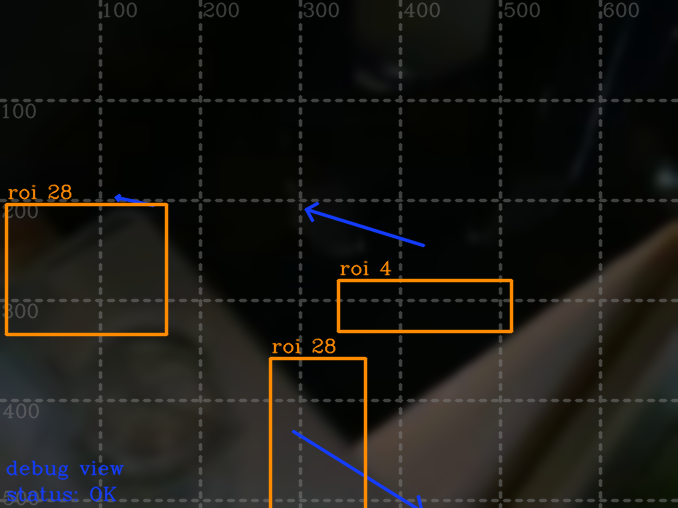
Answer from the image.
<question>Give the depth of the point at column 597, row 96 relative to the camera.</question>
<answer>8.3 cm</answer>
